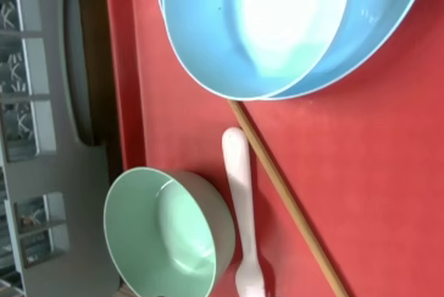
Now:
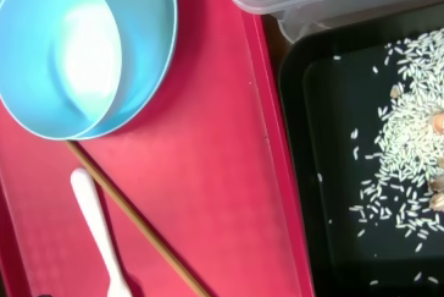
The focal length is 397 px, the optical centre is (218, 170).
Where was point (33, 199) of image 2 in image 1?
[173, 146]
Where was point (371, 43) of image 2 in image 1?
out of view
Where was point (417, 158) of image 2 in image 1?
out of view
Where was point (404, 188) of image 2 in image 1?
out of view
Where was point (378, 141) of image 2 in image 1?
out of view
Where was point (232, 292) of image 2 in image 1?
out of view
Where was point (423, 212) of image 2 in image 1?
out of view
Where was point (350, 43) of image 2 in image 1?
out of view
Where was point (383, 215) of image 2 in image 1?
out of view
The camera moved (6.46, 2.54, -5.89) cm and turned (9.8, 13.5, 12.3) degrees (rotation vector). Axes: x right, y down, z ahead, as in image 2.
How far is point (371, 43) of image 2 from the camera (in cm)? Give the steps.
In image 1: out of view, so can't triangulate
Estimated depth ≈ 25.7 cm
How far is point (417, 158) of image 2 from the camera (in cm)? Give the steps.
In image 1: out of view, so can't triangulate
Estimated depth ≈ 26.1 cm
